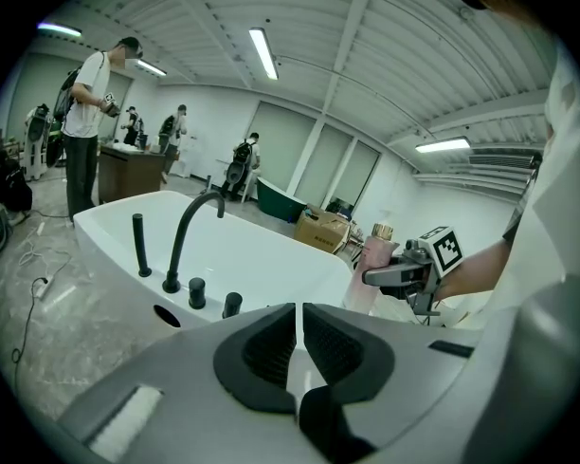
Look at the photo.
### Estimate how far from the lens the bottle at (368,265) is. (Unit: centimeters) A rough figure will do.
23 centimeters

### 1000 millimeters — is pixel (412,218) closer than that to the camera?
No

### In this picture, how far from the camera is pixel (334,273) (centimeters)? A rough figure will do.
82 centimeters

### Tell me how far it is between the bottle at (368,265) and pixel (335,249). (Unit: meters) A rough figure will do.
2.35 meters

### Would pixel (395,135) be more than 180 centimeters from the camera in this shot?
Yes

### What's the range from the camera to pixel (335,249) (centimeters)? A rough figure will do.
247 centimeters

